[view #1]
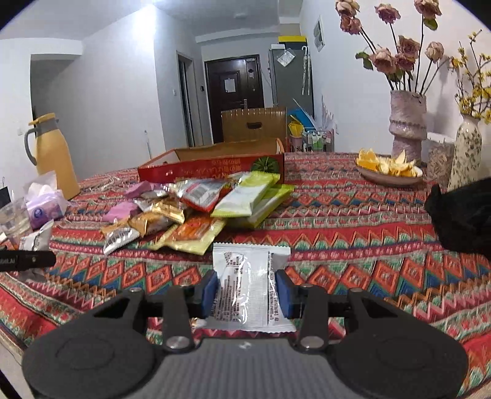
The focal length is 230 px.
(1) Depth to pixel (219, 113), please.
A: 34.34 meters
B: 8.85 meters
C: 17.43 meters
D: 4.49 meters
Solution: D
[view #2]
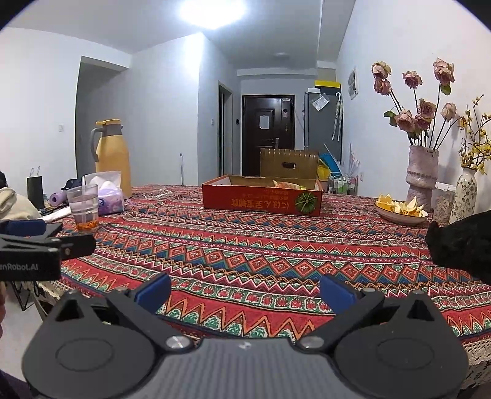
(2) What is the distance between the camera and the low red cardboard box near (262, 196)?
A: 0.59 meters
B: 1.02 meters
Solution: A
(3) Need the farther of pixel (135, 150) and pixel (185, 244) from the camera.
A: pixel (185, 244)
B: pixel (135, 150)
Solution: B
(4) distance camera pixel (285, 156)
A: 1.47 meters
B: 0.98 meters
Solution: A
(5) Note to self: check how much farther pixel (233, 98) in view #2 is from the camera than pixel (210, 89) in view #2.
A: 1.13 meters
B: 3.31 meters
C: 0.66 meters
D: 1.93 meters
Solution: A
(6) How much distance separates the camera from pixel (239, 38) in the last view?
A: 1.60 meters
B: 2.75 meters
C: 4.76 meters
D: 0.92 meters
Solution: B
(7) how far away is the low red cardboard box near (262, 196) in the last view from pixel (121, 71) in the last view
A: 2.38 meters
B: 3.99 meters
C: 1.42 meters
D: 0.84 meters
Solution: B
